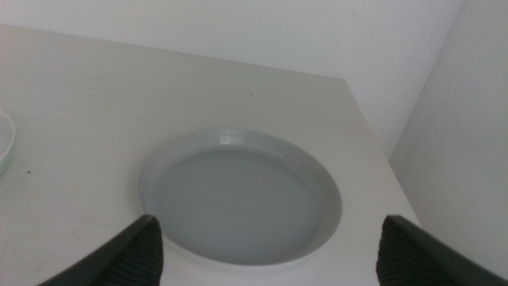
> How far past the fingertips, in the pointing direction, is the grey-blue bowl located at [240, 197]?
Close to 20.0 cm.
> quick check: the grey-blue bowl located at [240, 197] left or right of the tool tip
Left, that's it.
